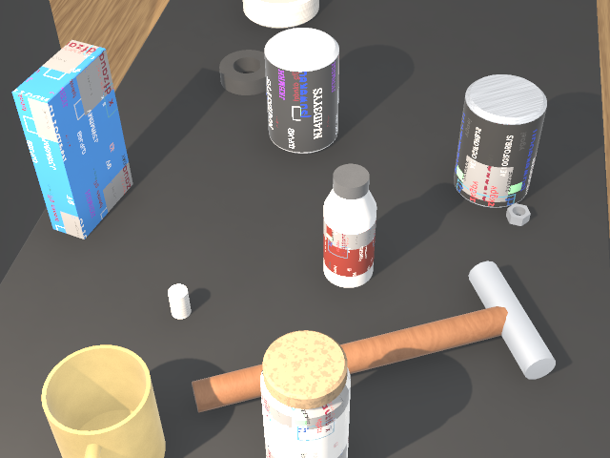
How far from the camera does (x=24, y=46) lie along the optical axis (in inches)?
59.53

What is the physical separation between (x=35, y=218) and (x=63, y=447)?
3.577ft

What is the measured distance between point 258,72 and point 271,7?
12.1 cm

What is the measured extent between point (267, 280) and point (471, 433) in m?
0.229

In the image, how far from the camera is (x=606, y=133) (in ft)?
6.807

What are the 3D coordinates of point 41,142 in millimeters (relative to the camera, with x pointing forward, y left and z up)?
(763, 228, 75)

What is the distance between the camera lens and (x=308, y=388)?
568 millimetres

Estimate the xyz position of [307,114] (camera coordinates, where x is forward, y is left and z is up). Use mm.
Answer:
(882, -2, 114)

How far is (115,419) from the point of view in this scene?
0.690 meters

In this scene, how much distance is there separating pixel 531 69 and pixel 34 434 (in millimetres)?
676

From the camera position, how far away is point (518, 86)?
816 millimetres

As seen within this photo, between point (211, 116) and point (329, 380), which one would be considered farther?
point (211, 116)

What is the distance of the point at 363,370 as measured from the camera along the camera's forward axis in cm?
72.5

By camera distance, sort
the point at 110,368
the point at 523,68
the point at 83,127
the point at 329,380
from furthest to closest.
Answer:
the point at 523,68 → the point at 83,127 → the point at 110,368 → the point at 329,380

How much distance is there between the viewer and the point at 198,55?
105.3 cm

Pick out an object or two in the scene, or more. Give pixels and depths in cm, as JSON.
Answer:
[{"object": "jar", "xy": [305, 397], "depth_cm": 56.4}, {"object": "nut", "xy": [518, 211], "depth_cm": 85.0}]

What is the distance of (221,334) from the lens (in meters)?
0.754

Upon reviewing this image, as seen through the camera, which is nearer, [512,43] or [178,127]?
[178,127]
